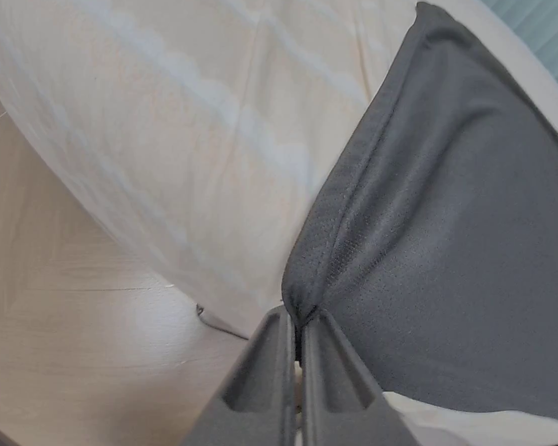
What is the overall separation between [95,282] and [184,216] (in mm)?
442

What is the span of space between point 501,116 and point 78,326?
70.1 cm

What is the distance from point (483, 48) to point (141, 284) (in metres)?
0.663

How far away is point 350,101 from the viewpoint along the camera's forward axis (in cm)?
14.6

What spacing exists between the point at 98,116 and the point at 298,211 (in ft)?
0.386

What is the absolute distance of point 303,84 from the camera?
137 millimetres

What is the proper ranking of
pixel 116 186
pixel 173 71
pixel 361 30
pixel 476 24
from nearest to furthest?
pixel 173 71
pixel 116 186
pixel 361 30
pixel 476 24

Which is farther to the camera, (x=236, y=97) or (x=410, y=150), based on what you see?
(x=410, y=150)

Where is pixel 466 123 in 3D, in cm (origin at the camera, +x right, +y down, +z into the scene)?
(16.1, -8.0, 17.9)

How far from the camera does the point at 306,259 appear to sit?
0.337 ft

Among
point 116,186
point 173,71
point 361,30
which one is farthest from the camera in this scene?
point 361,30

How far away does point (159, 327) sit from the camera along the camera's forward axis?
454 mm

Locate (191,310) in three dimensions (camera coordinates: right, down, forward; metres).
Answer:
(-0.166, 0.169, 0.483)

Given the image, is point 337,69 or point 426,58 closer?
point 337,69

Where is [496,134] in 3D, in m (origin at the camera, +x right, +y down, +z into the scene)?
(0.214, -0.080, 0.195)

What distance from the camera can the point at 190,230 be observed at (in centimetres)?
12.8

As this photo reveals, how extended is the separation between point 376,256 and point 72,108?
19.1 centimetres

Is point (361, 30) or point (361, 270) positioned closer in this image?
point (361, 270)

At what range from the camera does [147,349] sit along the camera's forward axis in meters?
0.434

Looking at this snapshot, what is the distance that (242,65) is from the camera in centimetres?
12.8

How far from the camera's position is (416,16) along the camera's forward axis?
221 millimetres

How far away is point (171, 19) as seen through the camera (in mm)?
122

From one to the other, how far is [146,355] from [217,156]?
46.9 centimetres
